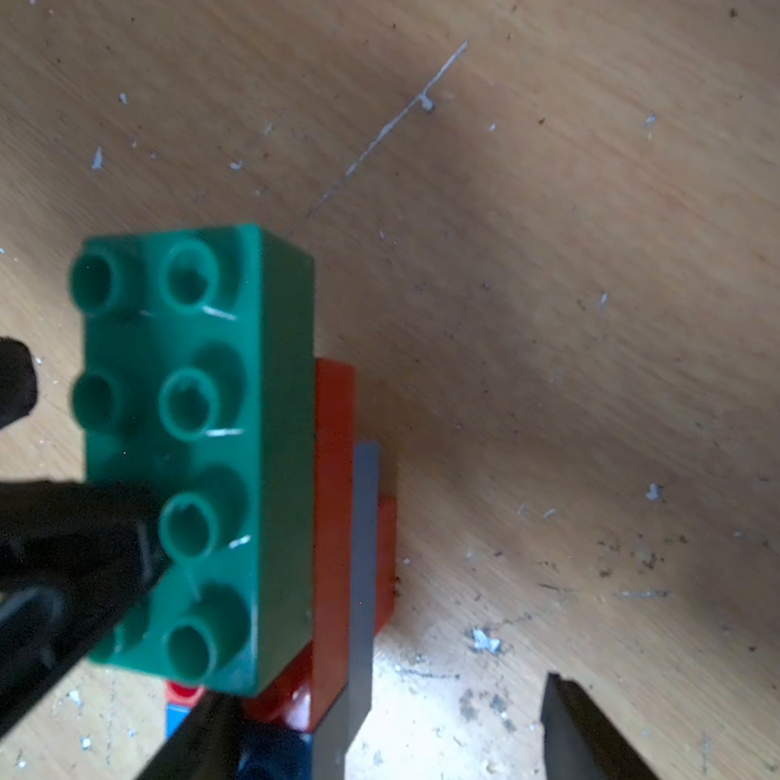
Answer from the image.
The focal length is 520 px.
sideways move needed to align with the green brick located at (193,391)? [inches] left 1 inch
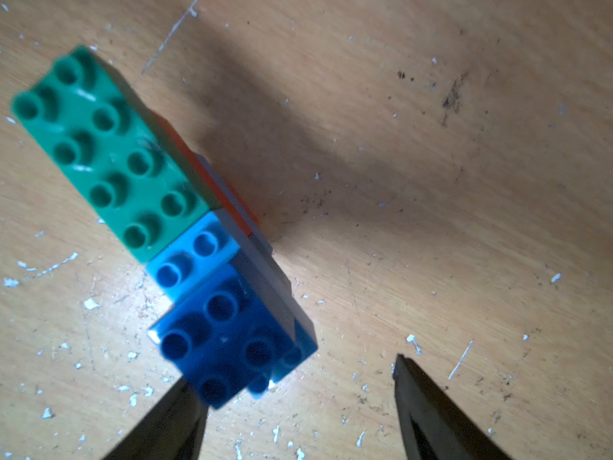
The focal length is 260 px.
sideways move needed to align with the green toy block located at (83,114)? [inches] left 2 inches
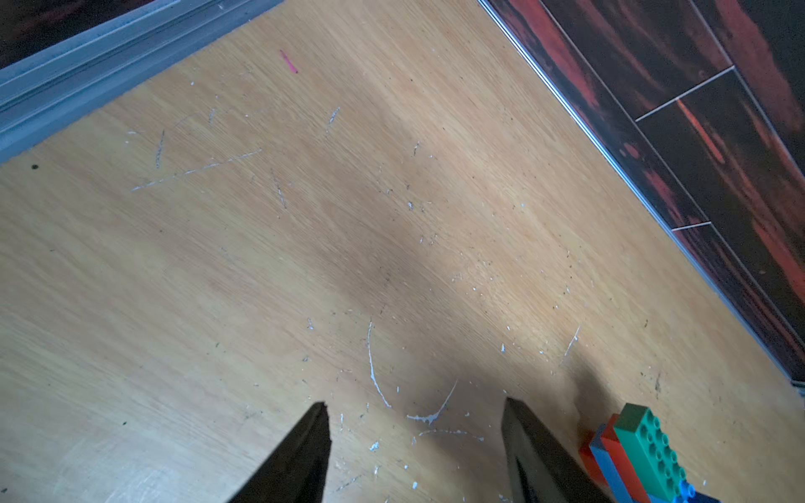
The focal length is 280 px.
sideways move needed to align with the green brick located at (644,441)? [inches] right 8 inches
